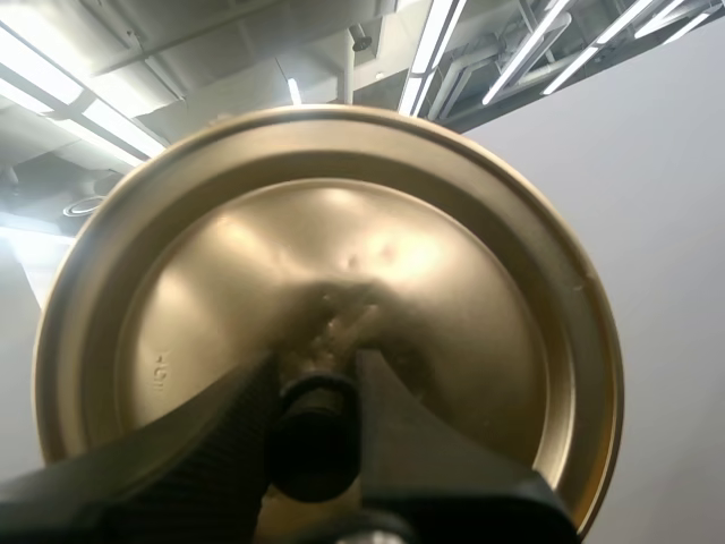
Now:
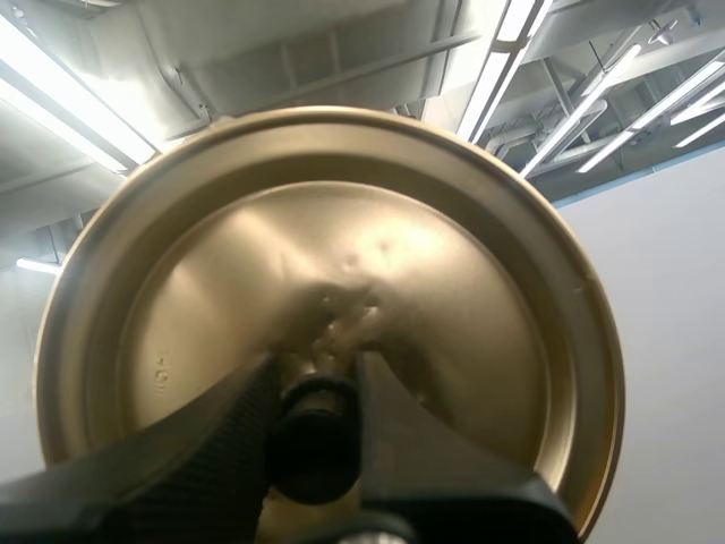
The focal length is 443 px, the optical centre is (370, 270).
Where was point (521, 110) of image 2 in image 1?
[483, 28]
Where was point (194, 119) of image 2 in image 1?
[123, 49]
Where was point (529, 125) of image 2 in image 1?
[492, 44]
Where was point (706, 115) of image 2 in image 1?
[669, 26]
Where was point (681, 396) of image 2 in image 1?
[653, 301]
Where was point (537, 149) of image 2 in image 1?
[501, 70]
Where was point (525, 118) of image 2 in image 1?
[487, 37]
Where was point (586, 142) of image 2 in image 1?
[550, 61]
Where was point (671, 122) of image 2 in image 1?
[635, 36]
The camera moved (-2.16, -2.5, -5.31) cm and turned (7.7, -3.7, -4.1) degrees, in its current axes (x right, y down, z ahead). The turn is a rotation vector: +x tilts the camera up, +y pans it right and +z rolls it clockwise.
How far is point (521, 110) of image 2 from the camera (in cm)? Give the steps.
Same point in image 1: (483, 28)
Lens distortion: small
With the camera's turn undone = (483, 28) rotated by (-7.7, 3.7, 4.1) degrees = (521, 106)
Parallax in y = 106 - 110 = -4 px, too small to triangulate
Depth ≈ 420.2 cm
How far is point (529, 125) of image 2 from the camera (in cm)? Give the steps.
Same point in image 1: (492, 44)
Lens distortion: small
With the camera's turn undone = (492, 44) rotated by (-7.7, 3.7, 4.1) degrees = (529, 121)
Parallax in y = 121 - 125 = -4 px, too small to triangulate
Depth ≈ 439.7 cm
